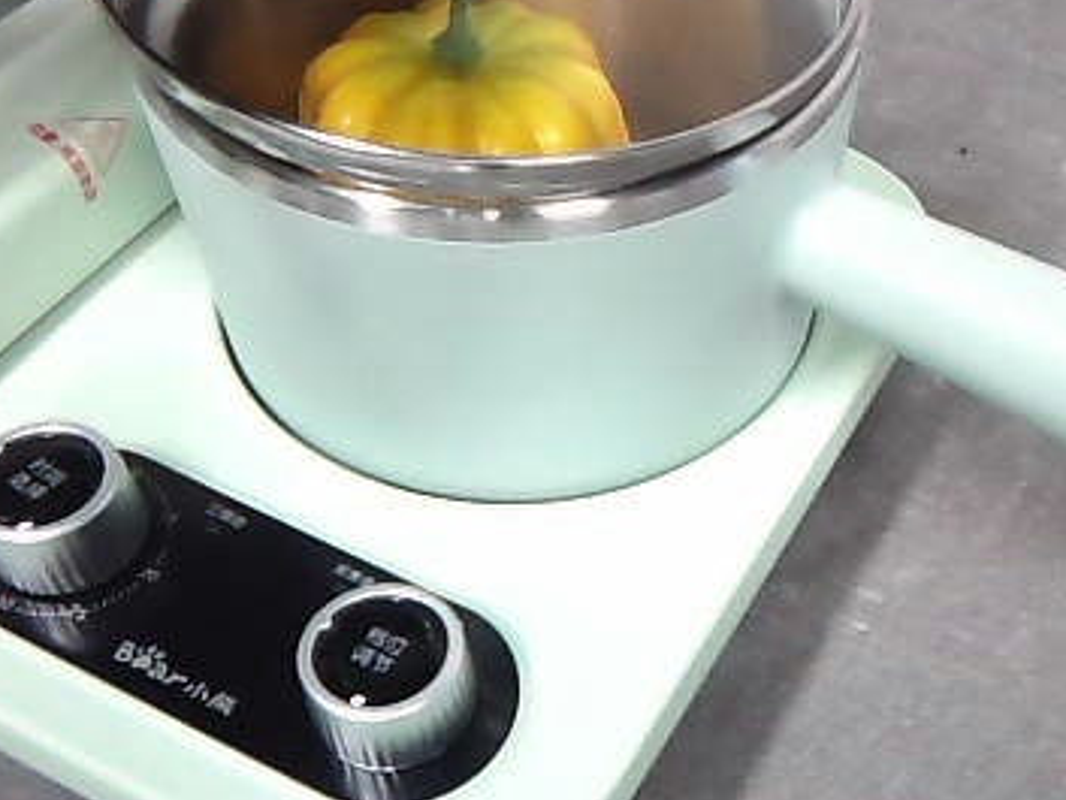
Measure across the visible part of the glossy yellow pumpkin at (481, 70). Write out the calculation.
Physical span ≈ 7.2 cm
Edge pixels: (306, 70), (602, 70)
Apparent span = 602 - 306 = 296 px
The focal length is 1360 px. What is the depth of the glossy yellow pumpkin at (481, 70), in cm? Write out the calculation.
Depth = focal length · physical span / apparent span = 1360 · 7.2 / 296 = 33.1 cm
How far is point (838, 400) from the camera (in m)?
0.34
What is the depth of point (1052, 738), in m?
0.35
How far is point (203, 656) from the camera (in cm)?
28.8
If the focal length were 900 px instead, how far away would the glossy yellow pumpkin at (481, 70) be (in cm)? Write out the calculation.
Depth = focal length · physical span / apparent span = 900 · 7.2 / 296 = 21.9 cm
